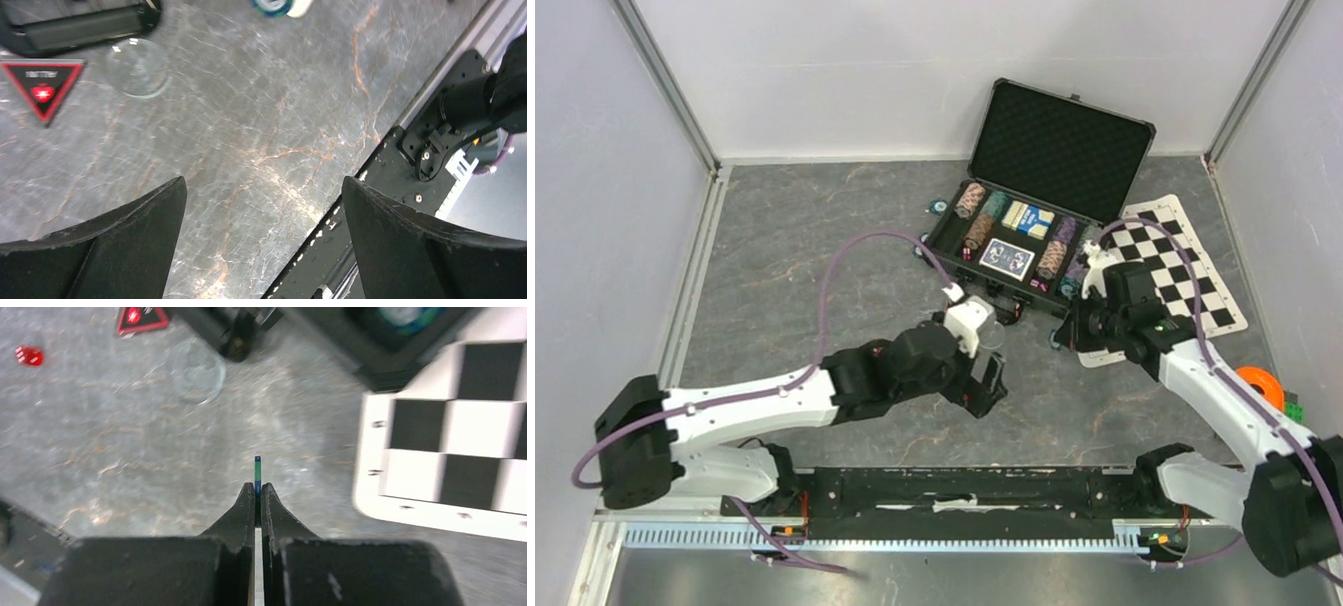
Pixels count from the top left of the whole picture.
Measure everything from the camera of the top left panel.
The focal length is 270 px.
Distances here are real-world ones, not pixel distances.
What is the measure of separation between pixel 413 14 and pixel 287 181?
0.959 ft

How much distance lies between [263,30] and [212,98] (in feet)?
0.33

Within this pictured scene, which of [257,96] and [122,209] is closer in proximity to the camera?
[122,209]

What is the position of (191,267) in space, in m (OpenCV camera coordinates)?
(-0.075, 0.114, 0.262)

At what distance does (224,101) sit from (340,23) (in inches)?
6.98

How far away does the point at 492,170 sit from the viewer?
372mm

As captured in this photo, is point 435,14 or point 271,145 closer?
point 271,145

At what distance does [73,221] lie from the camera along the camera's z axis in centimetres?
23.8

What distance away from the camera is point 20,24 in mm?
220

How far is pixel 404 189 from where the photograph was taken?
13.15 inches

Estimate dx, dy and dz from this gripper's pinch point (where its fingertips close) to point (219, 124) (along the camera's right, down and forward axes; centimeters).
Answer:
(-4.8, -4.5, 13.2)

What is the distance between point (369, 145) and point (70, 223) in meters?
0.32

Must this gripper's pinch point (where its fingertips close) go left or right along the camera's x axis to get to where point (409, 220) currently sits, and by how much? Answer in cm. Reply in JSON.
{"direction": "right", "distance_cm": 4.8}

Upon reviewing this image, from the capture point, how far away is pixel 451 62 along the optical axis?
375 millimetres

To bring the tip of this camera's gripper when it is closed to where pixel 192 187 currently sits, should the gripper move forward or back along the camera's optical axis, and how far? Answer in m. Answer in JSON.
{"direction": "forward", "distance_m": 0.119}

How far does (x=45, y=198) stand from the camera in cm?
23.4

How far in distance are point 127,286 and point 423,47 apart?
0.42 metres

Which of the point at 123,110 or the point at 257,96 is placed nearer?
the point at 123,110

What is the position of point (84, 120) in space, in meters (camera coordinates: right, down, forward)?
(-0.170, -0.027, 0.247)

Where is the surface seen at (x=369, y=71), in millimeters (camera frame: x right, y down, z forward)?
(128, -99, 337)

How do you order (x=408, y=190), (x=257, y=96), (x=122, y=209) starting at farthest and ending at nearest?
1. (x=408, y=190)
2. (x=257, y=96)
3. (x=122, y=209)

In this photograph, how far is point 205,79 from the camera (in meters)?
0.28

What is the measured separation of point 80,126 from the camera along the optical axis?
0.25 metres

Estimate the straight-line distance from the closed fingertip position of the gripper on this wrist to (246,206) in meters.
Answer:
0.14

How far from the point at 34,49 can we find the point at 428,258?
0.31 m

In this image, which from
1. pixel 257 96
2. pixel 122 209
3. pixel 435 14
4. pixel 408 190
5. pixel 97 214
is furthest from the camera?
pixel 435 14

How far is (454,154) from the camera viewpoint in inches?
14.24
